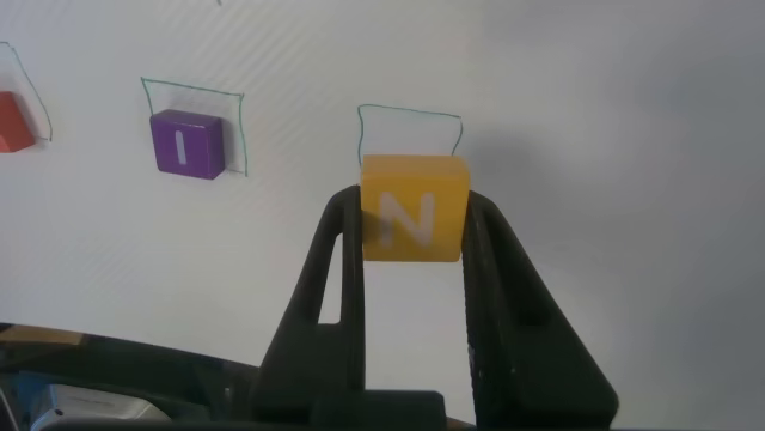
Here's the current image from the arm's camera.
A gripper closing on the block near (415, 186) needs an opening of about 3.0 centimetres.
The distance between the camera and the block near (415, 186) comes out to 10.8 centimetres.
